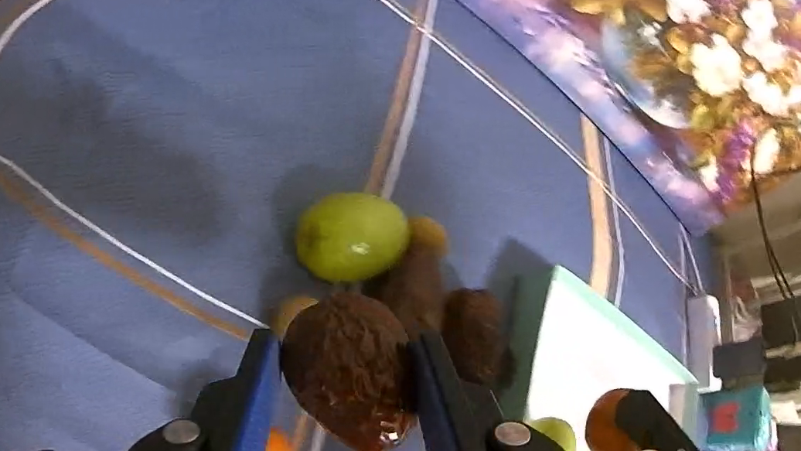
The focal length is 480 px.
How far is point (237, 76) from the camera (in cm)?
22.3
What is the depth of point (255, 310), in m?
0.20
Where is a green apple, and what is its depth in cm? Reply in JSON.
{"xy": [352, 236], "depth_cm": 19.6}
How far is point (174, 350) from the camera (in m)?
0.17
